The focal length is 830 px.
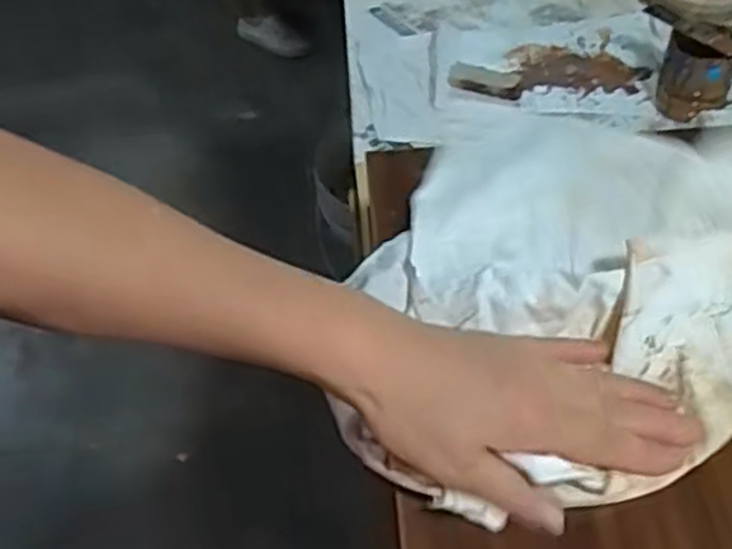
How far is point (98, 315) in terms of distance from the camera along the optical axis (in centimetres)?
37.6

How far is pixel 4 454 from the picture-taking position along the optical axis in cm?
155.3

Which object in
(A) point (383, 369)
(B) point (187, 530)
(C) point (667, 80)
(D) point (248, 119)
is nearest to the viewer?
(A) point (383, 369)

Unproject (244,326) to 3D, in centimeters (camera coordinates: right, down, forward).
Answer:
(-5.1, 2.2, 37.1)

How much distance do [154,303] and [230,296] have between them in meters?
0.03

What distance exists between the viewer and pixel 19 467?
61.14 inches

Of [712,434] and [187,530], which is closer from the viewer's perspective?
[712,434]

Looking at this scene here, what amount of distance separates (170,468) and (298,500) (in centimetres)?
22.9

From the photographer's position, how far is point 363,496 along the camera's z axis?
150.8 centimetres

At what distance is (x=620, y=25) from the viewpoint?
84.4 centimetres

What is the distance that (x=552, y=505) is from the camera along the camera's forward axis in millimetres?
384

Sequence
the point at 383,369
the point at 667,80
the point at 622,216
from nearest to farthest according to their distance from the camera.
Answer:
the point at 383,369, the point at 622,216, the point at 667,80

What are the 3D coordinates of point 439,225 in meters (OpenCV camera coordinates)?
(0.044, -0.029, 0.494)

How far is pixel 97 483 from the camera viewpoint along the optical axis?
1554 millimetres

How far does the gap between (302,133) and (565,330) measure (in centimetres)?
180.4

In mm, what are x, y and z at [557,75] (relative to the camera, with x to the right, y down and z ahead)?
(190, -199, 808)

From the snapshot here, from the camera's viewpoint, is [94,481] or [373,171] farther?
[94,481]

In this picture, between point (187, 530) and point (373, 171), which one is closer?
point (373, 171)

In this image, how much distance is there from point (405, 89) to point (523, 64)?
0.408ft

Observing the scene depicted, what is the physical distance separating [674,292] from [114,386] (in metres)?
1.26

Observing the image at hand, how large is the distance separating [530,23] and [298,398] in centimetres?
86.5

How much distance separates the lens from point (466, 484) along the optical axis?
37.8 cm

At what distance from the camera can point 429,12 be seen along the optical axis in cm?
89.9
